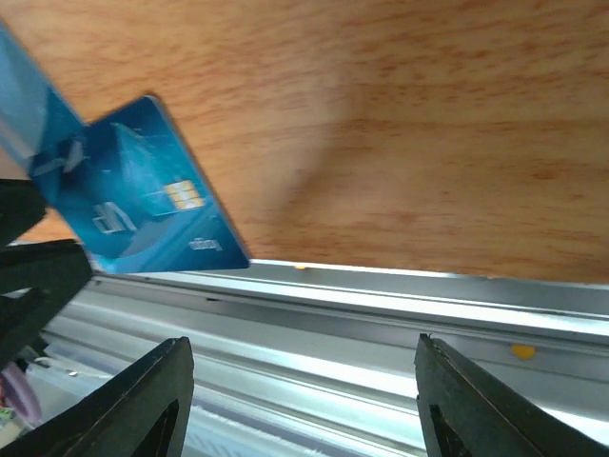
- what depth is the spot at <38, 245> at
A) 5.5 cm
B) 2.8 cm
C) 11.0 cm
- C) 11.0 cm
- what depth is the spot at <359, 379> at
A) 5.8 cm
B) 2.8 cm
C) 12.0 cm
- C) 12.0 cm
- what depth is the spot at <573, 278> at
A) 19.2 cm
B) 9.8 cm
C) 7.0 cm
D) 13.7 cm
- C) 7.0 cm
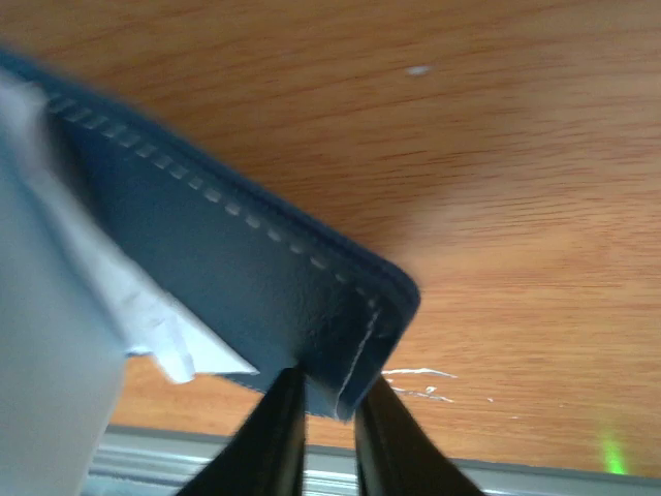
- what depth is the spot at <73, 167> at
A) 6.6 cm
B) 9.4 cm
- B) 9.4 cm
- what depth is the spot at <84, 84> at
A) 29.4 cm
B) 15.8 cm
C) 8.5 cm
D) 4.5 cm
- C) 8.5 cm
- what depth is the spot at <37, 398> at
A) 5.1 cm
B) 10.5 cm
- B) 10.5 cm
